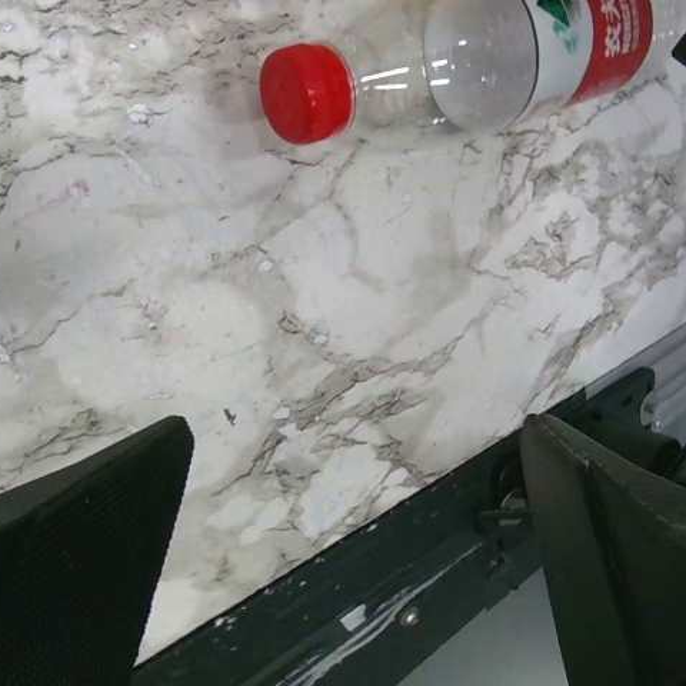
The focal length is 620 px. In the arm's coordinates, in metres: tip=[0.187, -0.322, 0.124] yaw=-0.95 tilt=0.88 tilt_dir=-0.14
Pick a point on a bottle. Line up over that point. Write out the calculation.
Bottle: at (443, 67)
Where the gripper would land: (164, 333)
Offset right in the picture ≈ 0.101 m
Offset up in the picture ≈ 0.098 m
Picture right, in the arm's axes = (cos(yaw), sin(yaw)) = (cos(-0.95), sin(-0.95)) = (0.582, -0.813)
Picture up, in the arm's axes = (-sin(yaw), cos(yaw)) = (0.813, 0.582)
Move = offset right * picture right + offset up * picture up = 0.101 * (0.582, -0.813) + 0.098 * (0.813, 0.582) = (0.138, -0.025) m
Target = tip + move = (0.187, -0.322) + (0.138, -0.025) = (0.325, -0.347) m
Length of the move = sqrt(0.138^2 + (-0.025)^2) = 0.140 m
Lined up already (within 0.02 m)? 0.140 >= 0.02, so no
